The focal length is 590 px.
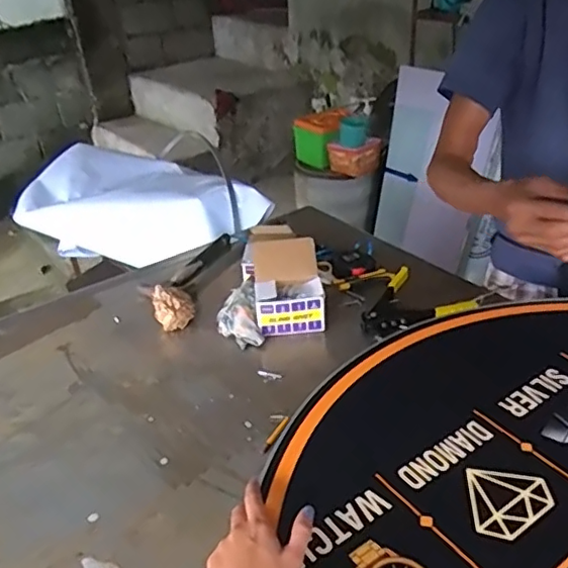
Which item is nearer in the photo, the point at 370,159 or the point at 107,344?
the point at 107,344

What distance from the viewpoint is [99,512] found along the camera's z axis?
83.0cm

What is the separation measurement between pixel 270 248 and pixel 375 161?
1.61m

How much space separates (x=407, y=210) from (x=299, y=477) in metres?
2.00

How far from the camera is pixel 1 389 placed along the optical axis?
42.58 inches

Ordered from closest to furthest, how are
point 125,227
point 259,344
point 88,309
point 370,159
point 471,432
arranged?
point 471,432, point 259,344, point 88,309, point 125,227, point 370,159

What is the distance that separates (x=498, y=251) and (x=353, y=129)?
1472mm

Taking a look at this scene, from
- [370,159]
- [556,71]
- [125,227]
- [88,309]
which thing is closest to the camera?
[556,71]

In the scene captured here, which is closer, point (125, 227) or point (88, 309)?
point (88, 309)

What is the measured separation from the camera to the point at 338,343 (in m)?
1.16

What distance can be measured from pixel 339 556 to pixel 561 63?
82.3 cm

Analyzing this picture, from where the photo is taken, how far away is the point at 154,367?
111.9 centimetres

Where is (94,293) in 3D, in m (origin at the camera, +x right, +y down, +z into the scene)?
(-0.432, 0.022, 1.342)

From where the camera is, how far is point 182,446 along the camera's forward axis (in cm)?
92.8

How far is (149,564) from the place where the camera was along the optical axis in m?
0.76

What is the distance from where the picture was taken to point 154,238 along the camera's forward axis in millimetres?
2011

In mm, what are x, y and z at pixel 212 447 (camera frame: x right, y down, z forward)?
(-112, 256, 922)

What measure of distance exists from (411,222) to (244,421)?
1725mm

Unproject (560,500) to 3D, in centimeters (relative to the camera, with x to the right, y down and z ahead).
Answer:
(28.9, 22.6, 61.5)

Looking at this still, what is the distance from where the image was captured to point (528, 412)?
731mm

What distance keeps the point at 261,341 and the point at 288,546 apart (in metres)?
0.61

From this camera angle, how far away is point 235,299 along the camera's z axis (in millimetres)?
1218

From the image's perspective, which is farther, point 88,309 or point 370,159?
point 370,159
